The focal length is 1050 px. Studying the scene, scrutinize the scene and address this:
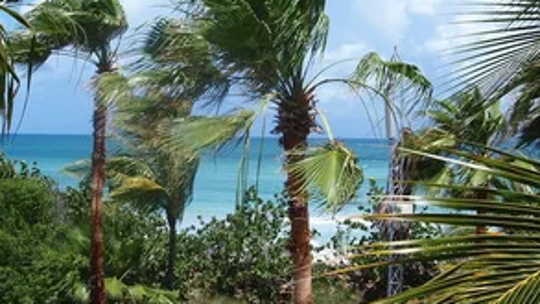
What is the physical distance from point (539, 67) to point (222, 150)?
7.05 metres

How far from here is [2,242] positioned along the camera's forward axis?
19.9 metres

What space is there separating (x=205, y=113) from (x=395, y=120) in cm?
207

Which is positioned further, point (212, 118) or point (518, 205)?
point (212, 118)

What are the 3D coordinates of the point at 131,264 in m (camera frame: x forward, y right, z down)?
(20.17, -2.66, 2.16)

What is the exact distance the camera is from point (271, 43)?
10488 mm

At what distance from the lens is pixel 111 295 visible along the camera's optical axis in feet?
63.0

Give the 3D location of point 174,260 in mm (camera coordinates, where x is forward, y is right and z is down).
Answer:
(22469, -2053, 2324)

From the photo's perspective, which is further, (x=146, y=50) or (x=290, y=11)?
(x=146, y=50)

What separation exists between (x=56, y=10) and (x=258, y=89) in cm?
371

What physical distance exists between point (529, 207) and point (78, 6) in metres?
11.9

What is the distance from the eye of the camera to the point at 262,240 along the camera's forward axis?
23853 millimetres

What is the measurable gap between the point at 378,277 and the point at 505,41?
1990 centimetres

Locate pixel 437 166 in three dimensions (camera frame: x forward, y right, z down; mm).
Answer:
(14894, 2381, 207)

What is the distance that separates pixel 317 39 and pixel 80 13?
4.17 m

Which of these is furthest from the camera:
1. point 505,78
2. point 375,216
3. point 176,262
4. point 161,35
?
point 176,262

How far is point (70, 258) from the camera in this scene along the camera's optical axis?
19.9 metres

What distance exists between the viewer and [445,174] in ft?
38.0

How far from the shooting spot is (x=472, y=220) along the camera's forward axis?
2.52 m

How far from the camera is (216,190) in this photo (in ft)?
237

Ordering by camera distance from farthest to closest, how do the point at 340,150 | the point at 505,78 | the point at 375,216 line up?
the point at 340,150 → the point at 505,78 → the point at 375,216

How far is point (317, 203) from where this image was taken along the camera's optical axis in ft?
32.3
